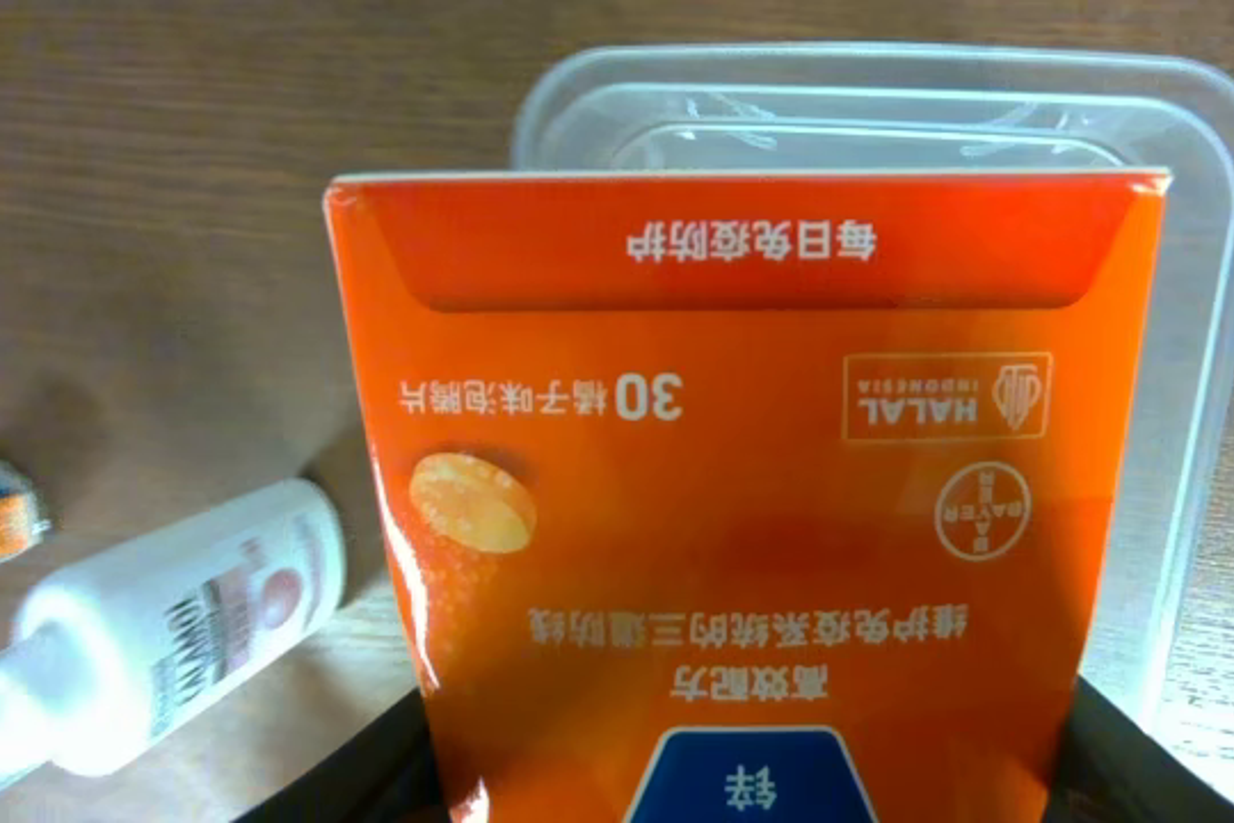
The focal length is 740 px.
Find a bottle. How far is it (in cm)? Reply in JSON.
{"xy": [151, 627], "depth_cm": 20.9}
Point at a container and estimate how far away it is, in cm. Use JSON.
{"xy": [791, 104], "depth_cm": 22.6}
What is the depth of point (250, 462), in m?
0.290
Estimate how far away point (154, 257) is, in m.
0.280
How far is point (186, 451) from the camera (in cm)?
29.5
